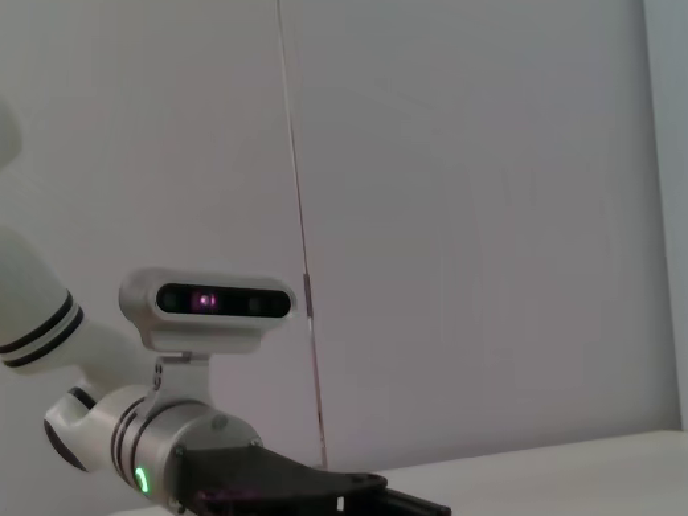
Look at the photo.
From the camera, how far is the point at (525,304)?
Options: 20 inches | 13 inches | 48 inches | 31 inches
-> 31 inches
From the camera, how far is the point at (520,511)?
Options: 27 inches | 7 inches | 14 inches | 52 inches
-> 27 inches
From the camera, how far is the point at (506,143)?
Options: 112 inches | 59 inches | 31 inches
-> 31 inches
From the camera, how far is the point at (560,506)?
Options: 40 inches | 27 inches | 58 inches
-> 27 inches
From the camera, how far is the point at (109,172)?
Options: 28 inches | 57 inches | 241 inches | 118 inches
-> 28 inches
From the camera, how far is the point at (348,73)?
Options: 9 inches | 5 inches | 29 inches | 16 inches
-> 29 inches
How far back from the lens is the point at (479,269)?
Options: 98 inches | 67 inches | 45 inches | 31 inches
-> 31 inches
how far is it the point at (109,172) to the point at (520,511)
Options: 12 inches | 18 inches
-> 18 inches
